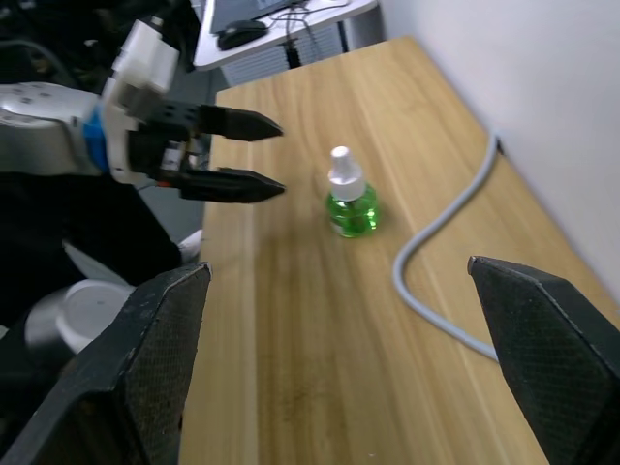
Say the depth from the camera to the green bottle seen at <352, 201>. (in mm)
300 millimeters
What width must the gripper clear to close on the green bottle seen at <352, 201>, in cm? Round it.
4 centimeters
